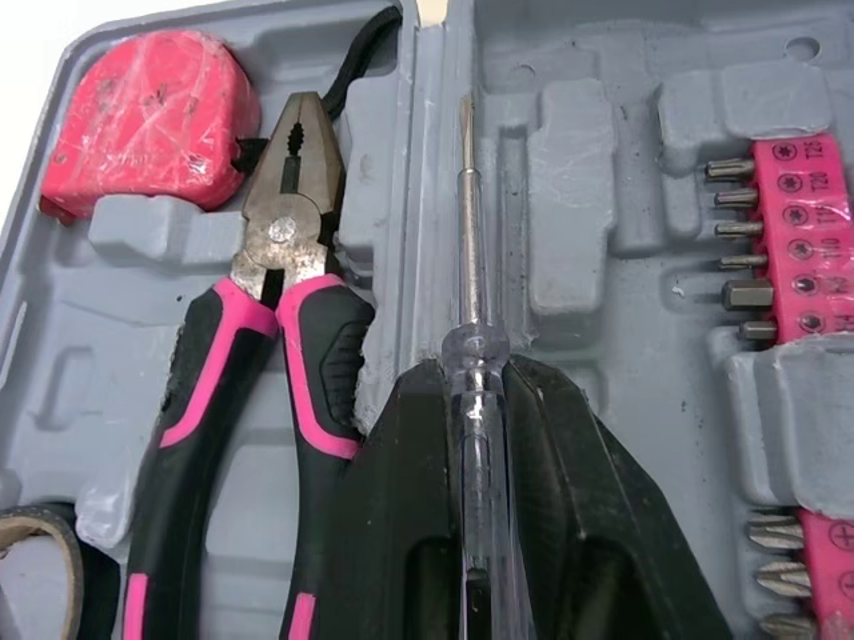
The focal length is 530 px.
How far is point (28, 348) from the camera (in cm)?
14.4
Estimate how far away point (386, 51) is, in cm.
15.1
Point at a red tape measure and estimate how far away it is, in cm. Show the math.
Location: (152, 112)
Edge pixels: (59, 133), (260, 113)
Size in pixels = sqrt((260 - 59)^2 + (133 - 113)^2) = 202 px
Real size ≈ 6.0 cm
Depth = focal length * real size / size in pixels = 530 * 6.0 / 202 = 15.7 cm
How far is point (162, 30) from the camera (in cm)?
16.6
